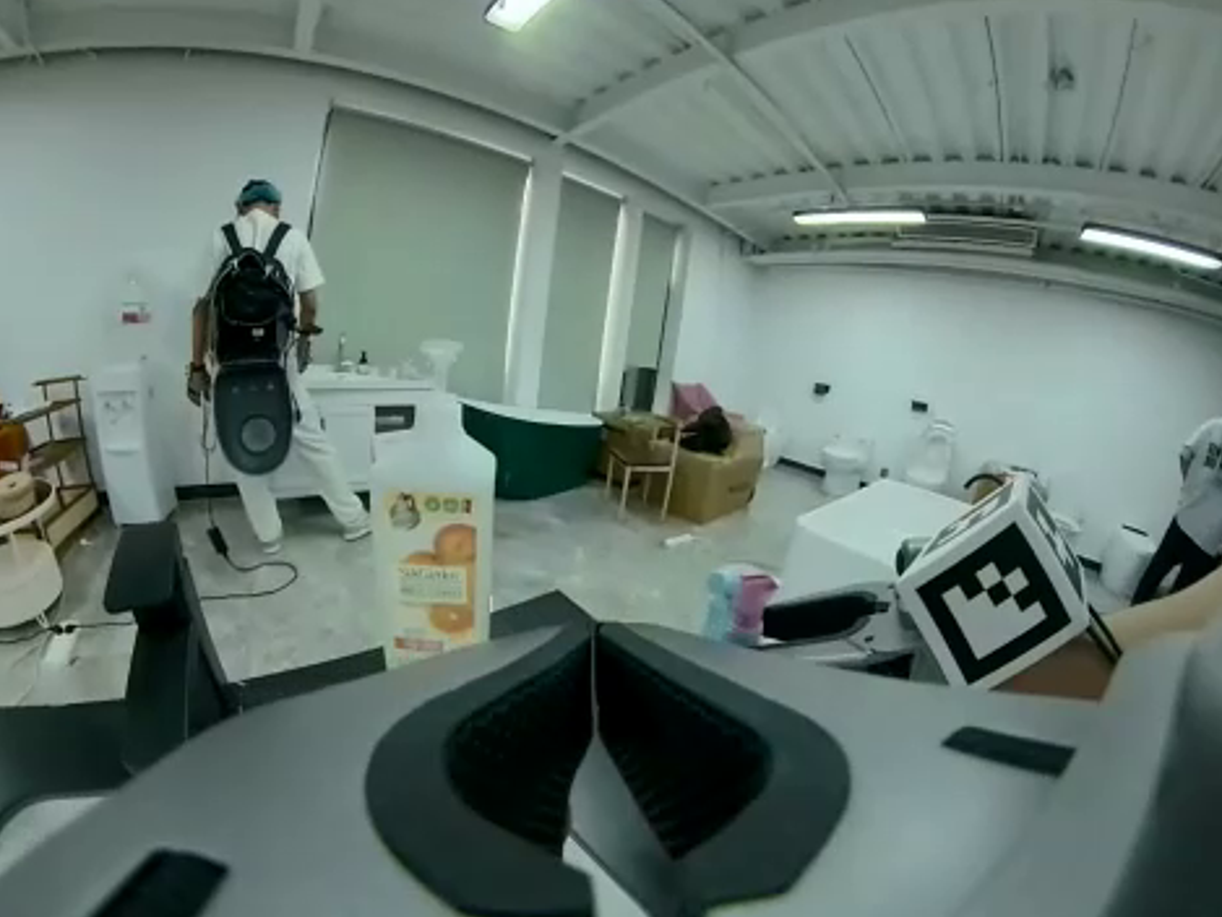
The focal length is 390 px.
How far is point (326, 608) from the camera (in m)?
1.350
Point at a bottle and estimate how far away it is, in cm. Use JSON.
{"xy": [433, 475], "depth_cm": 28.8}
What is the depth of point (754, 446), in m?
2.846
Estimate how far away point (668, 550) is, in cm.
219.9
